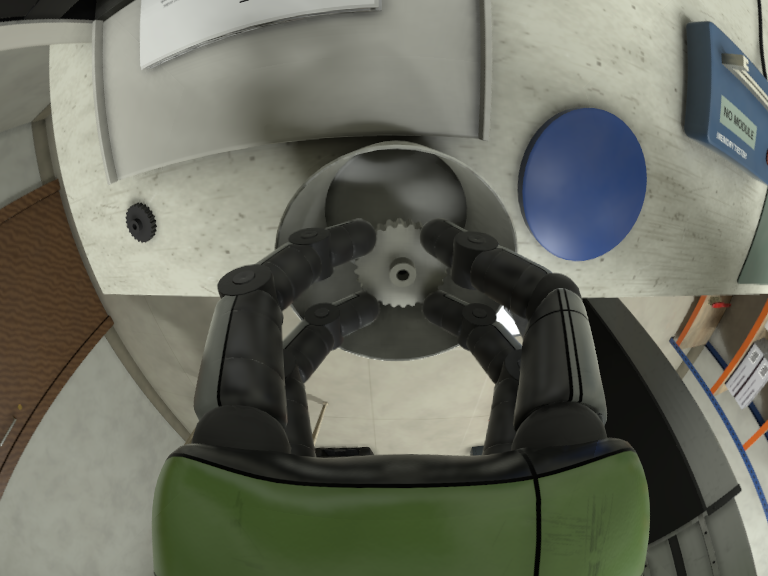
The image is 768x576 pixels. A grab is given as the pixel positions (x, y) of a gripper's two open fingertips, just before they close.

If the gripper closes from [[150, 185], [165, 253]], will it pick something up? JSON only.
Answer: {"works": false, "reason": "slips"}

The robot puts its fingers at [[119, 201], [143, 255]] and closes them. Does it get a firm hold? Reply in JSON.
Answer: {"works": false, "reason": "slips"}

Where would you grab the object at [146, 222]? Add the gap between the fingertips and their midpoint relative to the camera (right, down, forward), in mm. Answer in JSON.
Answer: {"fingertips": [[129, 193], [155, 249]], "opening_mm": 57, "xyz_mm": [-210, -58, 193]}

